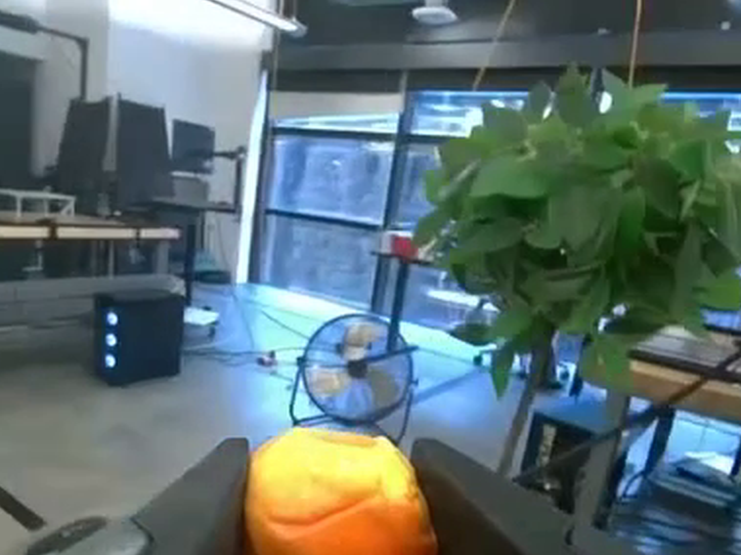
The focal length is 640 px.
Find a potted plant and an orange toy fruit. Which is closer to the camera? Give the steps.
Potted plant: at (612, 184), depth ≈ 33.2 cm
Orange toy fruit: at (335, 526), depth ≈ 8.5 cm
Comparison: 8.5 < 33.2
Answer: orange toy fruit
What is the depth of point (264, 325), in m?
4.86
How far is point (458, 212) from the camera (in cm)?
41.0
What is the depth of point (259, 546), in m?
0.09
